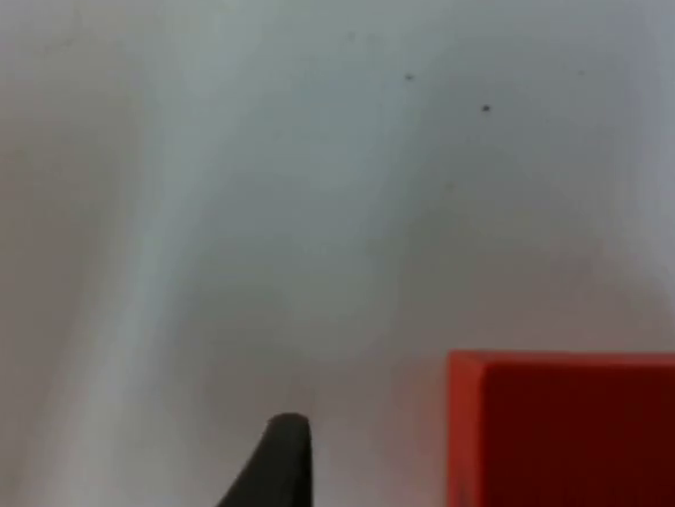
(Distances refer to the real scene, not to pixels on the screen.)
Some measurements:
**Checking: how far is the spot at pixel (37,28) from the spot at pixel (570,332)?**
144 mm

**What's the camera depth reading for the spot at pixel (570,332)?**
151 mm

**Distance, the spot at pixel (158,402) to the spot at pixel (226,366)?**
17 mm

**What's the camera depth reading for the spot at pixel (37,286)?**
161 mm

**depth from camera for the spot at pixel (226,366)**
155 mm

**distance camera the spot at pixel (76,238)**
163 mm

